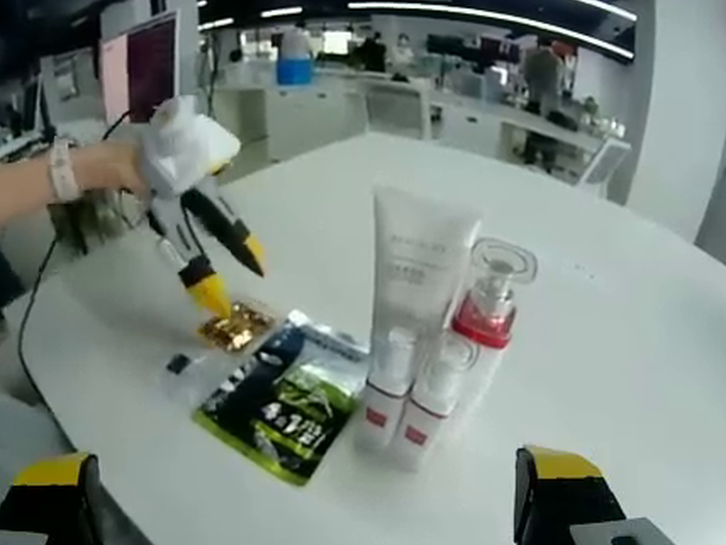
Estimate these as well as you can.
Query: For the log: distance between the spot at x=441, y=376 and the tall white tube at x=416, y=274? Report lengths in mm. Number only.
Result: 59
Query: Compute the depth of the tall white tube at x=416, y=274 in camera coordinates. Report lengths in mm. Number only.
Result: 205
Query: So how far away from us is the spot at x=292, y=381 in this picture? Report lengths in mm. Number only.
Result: 302
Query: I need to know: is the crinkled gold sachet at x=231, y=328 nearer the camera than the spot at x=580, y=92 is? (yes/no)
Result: yes
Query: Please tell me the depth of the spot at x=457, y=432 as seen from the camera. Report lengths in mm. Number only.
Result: 244
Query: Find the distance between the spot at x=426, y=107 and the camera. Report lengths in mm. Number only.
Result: 1787
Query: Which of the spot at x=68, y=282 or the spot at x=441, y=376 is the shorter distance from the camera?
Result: spot at x=441, y=376
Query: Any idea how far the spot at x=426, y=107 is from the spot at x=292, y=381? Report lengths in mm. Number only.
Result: 1829
